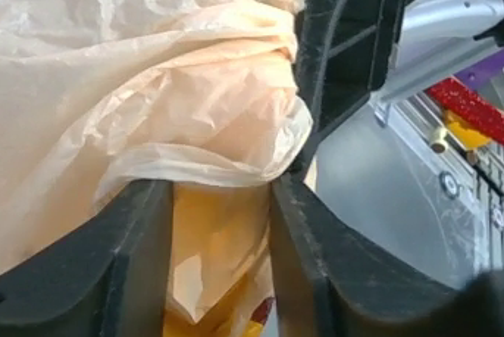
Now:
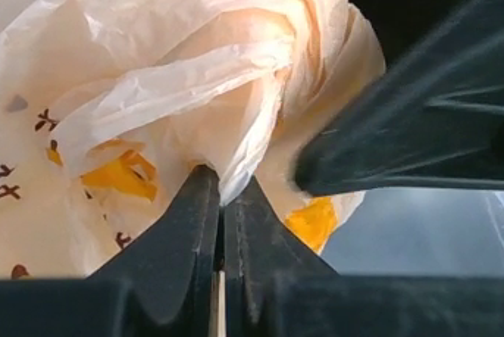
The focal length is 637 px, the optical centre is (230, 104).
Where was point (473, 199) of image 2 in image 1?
[395, 160]
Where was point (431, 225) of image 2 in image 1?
[354, 194]
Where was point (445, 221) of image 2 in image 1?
[369, 187]
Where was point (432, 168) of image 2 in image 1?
moved
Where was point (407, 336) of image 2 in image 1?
on the gripper
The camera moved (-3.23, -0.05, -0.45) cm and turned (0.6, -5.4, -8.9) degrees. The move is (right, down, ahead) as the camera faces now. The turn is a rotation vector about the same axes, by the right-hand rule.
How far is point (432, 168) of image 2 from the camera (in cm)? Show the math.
Same point in image 1: it moved, so can't triangulate
Depth by eye ≈ 16.5 cm
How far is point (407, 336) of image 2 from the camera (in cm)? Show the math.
Same point in image 1: it moves with the camera, so can't triangulate
Depth by eye ≈ 3.2 cm
